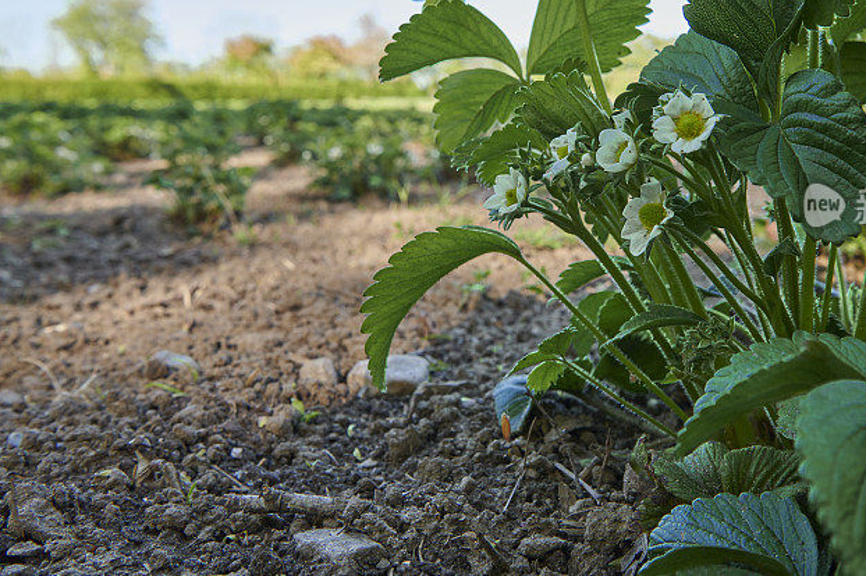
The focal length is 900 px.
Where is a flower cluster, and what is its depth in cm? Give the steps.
Pixel: (620, 160)
Endpoints: (492, 210), (720, 116)
Size in the image = sqrt((720 - 492)**2 + (210 - 116)**2) = 247 px
Physical size ~ 9.7 cm
Depth = focal length * physical size / size in the image = 900 * 9.7 / 247 = 35.3 cm
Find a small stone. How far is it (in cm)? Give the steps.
Pixel: (340, 548)
Endpoints: (293, 539), (383, 557)
Size in the image = sqrt((383 - 293)**2 + (557 - 539)**2) = 92 px
Physical size ~ 4.3 cm
Depth = focal length * physical size / size in the image = 900 * 4.3 / 92 = 42.1 cm
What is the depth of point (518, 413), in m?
0.537
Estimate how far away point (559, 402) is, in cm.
57.1
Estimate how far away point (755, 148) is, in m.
0.344
